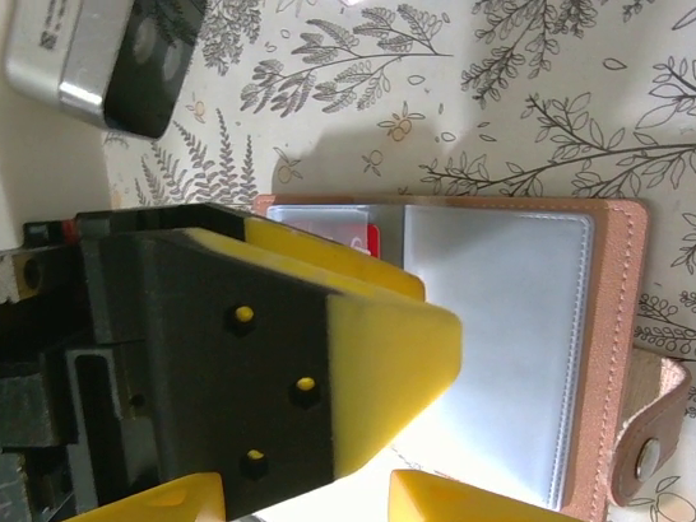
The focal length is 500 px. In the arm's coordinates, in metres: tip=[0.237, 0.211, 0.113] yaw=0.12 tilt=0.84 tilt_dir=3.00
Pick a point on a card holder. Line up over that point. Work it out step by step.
Card holder: at (630, 388)
Where the gripper would land: (307, 494)
Offset right in the picture ≈ 0.027 m
Offset up in the picture ≈ -0.002 m
Picture right, in the arm's axes = (cos(yaw), sin(yaw)) = (cos(0.12), sin(0.12)) = (0.993, 0.120)
Picture up, in the arm's axes = (-sin(yaw), cos(yaw)) = (-0.120, 0.993)
Move = offset right × picture right + offset up × picture up = 0.027 × (0.993, 0.120) + (-0.002) × (-0.120, 0.993) = (0.027, 0.001) m
New position = tip + move = (0.237, 0.211) + (0.027, 0.001) = (0.264, 0.212) m
Length of the move = √(0.027² + 0.001²) = 0.027 m
Lined up to begin with (within 0.02 m)? 0.027 ≥ 0.02, so no
